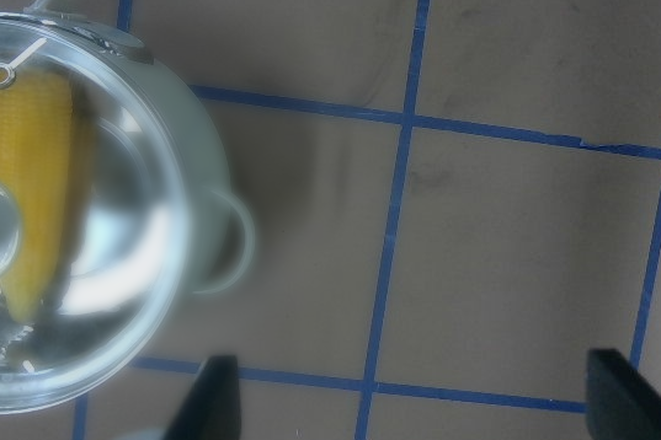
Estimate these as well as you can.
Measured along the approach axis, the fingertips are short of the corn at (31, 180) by 22.3 centimeters.
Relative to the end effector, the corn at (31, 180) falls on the left.
